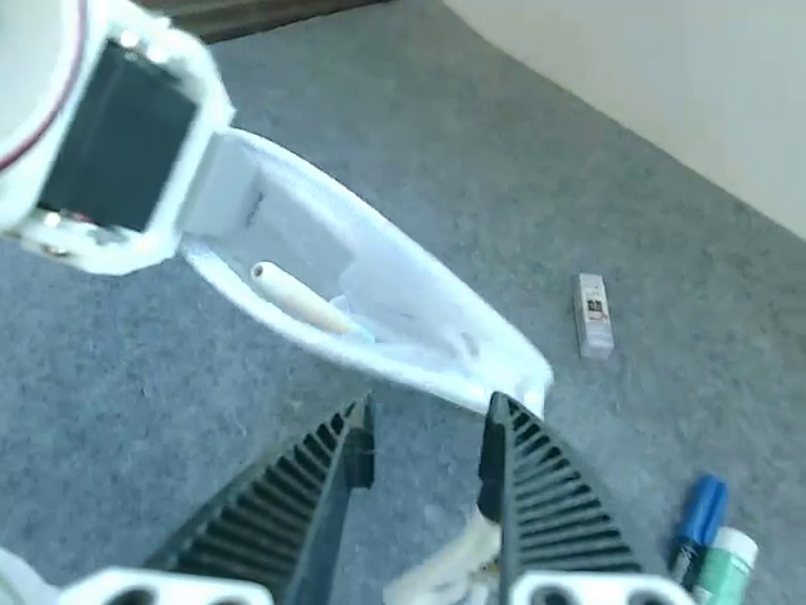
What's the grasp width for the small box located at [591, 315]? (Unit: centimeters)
2.0 centimetres

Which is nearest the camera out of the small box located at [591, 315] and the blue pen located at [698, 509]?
The blue pen

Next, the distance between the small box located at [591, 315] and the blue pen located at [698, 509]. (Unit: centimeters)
12.3 centimetres

